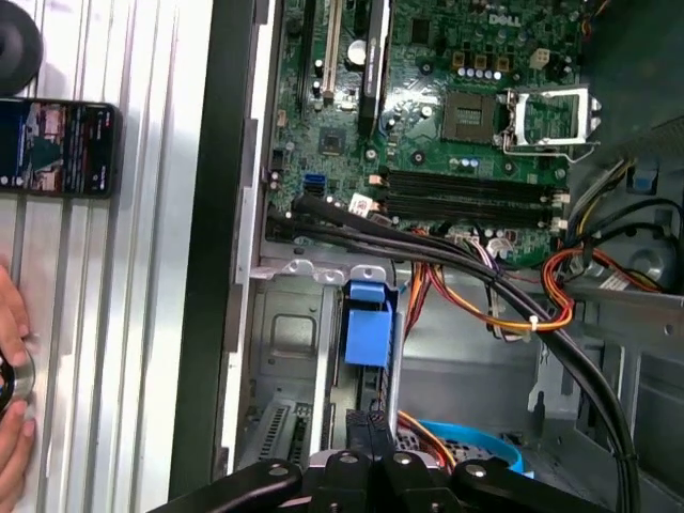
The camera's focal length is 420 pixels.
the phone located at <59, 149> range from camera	35 centimeters
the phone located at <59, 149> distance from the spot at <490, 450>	39 centimeters
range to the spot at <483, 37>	35 centimeters
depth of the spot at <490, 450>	23 centimeters
